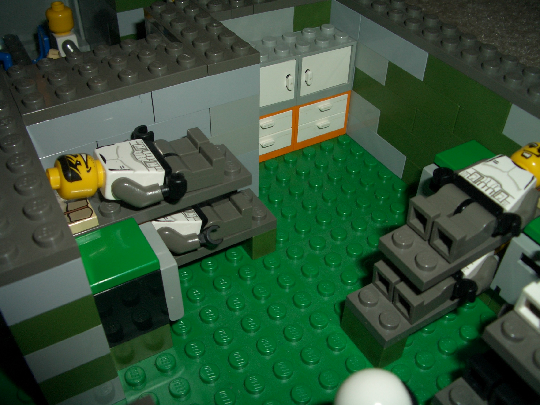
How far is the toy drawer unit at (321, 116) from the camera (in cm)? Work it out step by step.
Edge pixels: (350, 91), (293, 149)
Real span ≈ 3.1 cm
Span in pixels = √((350 − 293)² + (149 − 91)²) = 81 px
Focal length ≈ 550 px
Distance = focal length × real span / span in pixels = 550 × 3.1 / 81 = 21.0 cm
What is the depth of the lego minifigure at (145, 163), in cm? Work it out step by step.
Edge pixels: (59, 196), (213, 145)
Real span ≈ 3.9 cm
Span in pixels = √((213 − 59)² + (196 − 145)²) = 162 px
Distance = focal length × real span / span in pixels = 550 × 3.9 / 162 = 13.2 cm
